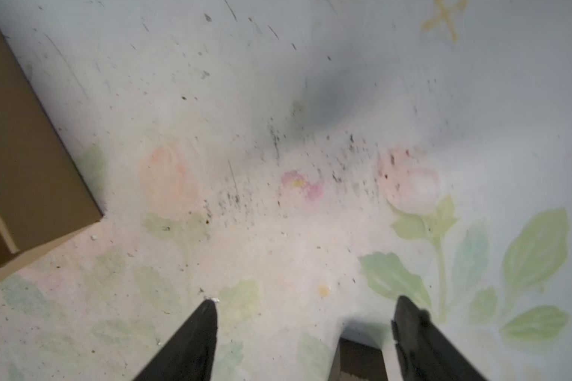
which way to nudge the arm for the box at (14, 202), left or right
left
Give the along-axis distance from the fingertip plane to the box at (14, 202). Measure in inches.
2.4
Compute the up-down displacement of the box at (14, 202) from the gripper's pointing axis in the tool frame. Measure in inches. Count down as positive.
-0.1
